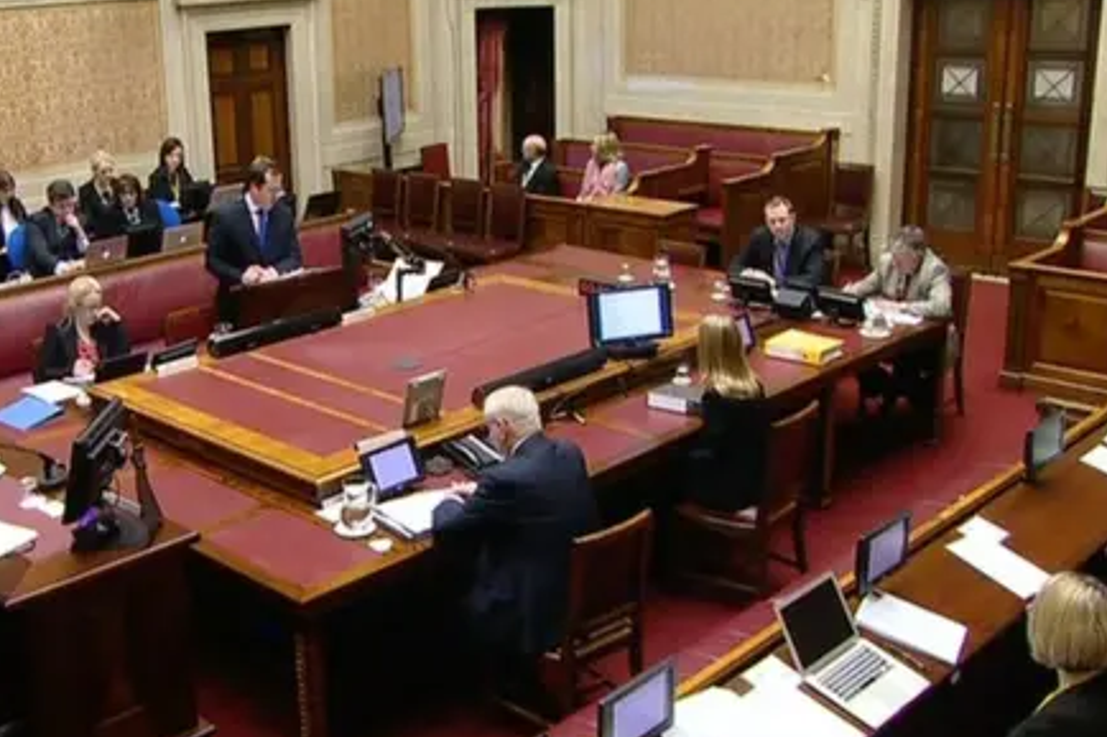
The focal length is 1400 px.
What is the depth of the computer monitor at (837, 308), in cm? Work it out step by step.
Opposite edges: (817, 305), (864, 305)
Real size: about 24.2 cm
Size in the image = 864 - 817 = 47 px
Distance from the camera = focal length * real size / size in the image = 1400 * 24.2 / 47 = 720.9 cm
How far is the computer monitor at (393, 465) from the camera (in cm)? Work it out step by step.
Opposite edges: (382, 434), (399, 495)
Real size: about 23.1 cm
Size in the image = sqrt((399 - 382)^2 + (495 - 434)^2) = 63 px
Distance from the camera = focal length * real size / size in the image = 1400 * 23.1 / 63 = 513.3 cm
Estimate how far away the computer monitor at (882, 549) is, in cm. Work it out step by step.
Opposite edges: (911, 519), (854, 577)
Real size: about 25.4 cm
Size in the image = sqrt((911 - 854)^2 + (577 - 519)^2) = 81 px
Distance from the camera = focal length * real size / size in the image = 1400 * 25.4 / 81 = 439.0 cm
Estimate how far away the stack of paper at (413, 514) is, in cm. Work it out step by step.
Opposite edges: (375, 518), (452, 494)
Real size: about 28.6 cm
Size in the image = sqrt((452 - 375)^2 + (518 - 494)^2) = 81 px
Distance from the camera = focal length * real size / size in the image = 1400 * 28.6 / 81 = 494.3 cm
